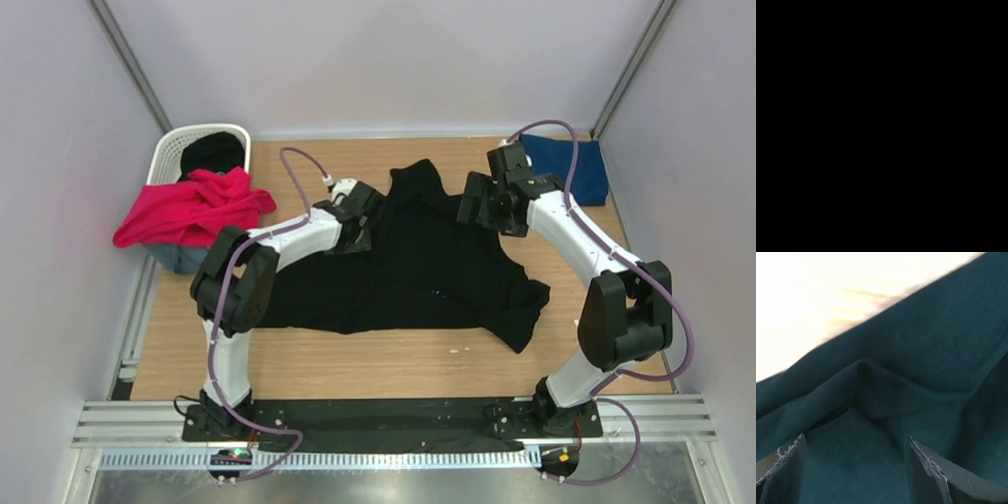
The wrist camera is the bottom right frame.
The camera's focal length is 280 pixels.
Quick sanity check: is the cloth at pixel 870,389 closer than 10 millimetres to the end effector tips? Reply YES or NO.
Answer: NO
